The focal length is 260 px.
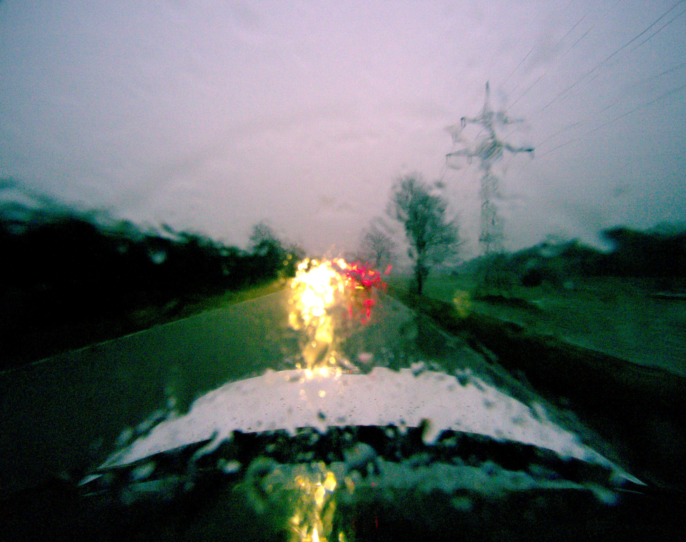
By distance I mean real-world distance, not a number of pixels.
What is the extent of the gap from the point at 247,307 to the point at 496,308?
1187 inches

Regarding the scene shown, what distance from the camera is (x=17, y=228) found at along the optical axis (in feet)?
30.6

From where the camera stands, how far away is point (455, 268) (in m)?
7.59

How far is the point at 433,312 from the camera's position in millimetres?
8772

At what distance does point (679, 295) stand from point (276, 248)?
62.9m

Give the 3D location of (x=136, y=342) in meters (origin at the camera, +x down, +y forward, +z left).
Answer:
(1.57, 5.58, 4.58)

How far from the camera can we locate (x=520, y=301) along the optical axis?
39023 millimetres

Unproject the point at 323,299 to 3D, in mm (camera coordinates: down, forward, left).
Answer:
(1667, 14163, 1345)

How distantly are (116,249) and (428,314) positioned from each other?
14.0 metres

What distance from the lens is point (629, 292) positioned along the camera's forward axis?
46.6m

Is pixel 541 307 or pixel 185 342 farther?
pixel 541 307

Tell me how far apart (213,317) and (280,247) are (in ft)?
108

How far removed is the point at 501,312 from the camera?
28.6 m

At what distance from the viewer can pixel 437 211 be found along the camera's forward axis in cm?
2106

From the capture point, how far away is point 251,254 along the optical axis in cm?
3192

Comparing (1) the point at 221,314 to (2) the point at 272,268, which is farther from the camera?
(2) the point at 272,268

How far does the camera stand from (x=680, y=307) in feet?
98.4

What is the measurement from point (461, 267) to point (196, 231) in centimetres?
2522

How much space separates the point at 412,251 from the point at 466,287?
1914cm

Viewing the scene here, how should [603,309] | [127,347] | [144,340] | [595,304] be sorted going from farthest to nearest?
[595,304], [603,309], [144,340], [127,347]

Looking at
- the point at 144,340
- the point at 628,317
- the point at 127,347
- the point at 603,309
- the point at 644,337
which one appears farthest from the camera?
the point at 603,309

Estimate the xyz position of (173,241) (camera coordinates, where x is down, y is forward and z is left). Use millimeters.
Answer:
(-1941, 18070, 12300)
